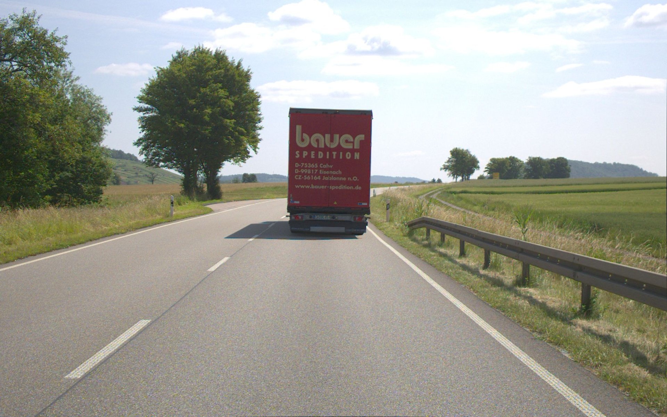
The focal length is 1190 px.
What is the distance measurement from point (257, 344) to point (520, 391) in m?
3.37

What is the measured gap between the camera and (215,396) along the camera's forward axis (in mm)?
8722

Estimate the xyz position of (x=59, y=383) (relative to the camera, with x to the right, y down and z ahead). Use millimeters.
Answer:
(-2103, 1380, 9213)

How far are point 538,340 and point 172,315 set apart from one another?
4439mm

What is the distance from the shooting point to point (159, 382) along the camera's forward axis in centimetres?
928

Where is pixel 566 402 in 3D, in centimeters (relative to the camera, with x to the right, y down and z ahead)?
(172, 144, 868)

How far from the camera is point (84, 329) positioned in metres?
12.6

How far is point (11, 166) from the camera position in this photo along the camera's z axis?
157ft

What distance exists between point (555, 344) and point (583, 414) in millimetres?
3793

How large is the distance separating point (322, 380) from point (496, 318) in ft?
17.0

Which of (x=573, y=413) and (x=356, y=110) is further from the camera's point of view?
(x=356, y=110)

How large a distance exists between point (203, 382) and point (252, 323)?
407cm

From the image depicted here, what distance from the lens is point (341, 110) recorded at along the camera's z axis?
117ft

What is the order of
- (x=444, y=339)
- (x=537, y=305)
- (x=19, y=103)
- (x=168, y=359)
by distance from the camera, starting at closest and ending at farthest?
(x=168, y=359), (x=444, y=339), (x=537, y=305), (x=19, y=103)

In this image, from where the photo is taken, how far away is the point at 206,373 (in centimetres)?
975

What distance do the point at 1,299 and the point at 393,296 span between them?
538cm

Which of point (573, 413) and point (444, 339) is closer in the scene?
point (573, 413)

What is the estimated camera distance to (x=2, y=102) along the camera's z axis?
44.5 m

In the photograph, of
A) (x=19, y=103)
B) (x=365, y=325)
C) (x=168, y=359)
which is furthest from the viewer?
(x=19, y=103)

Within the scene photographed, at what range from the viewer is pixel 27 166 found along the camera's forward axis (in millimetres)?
46530

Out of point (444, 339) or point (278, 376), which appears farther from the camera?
point (444, 339)

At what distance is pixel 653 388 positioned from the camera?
9.10 meters

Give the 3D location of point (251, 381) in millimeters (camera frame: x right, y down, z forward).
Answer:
(-629, 1390, 9402)
